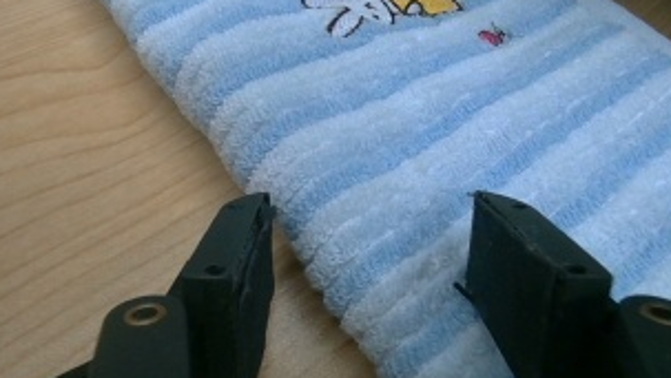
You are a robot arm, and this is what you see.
Q: At what distance from the camera does the spot at pixel 399,239 appear? Report lengths in centimetres. A rough figure will do. Answer in a sentence.
A: The spot at pixel 399,239 appears at a camera distance of 11 cm.
Q: For the log: distance between the spot at pixel 339,45 and the spot at pixel 645,323? Report lengths in centimetres. A rough figure will do. Answer in a sentence.
A: The spot at pixel 339,45 and the spot at pixel 645,323 sit about 10 cm from each other.
Q: How long would a straight line from the spot at pixel 399,239 to the spot at pixel 435,7 be? Report lengths in centimetres. A rough figure will do. Answer in a sentence.
A: The actual distance between the spot at pixel 399,239 and the spot at pixel 435,7 is close to 9 cm.
